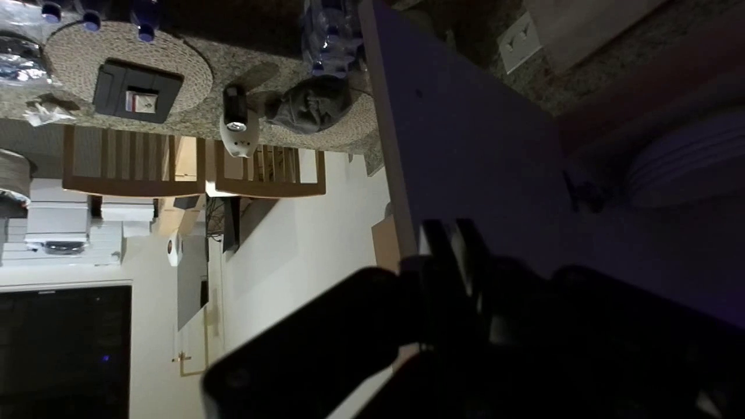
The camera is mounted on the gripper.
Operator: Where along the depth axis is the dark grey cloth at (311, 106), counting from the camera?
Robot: 1.23 m
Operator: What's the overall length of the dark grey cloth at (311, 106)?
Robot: 0.27 m
